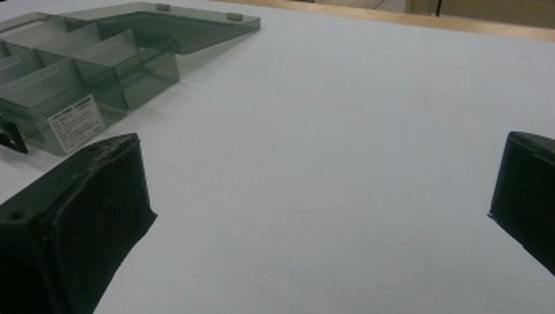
How far is the surface at (522, 2) from me, looking through this camera? 123 centimeters.
Camera distance of the surface at (185, 147)? 26 centimeters.
Judge whether the surface at (443, 51) lies more than 19 centimeters away from the camera. Yes.
From where the camera stands, is the surface at (206, 258) or the surface at (183, 25) closer? The surface at (206, 258).
Tell me the distance from the viewpoint to the surface at (366, 145). 24 centimeters.
Determine the distance from the surface at (206, 258) to the surface at (183, 25). 35 centimeters.
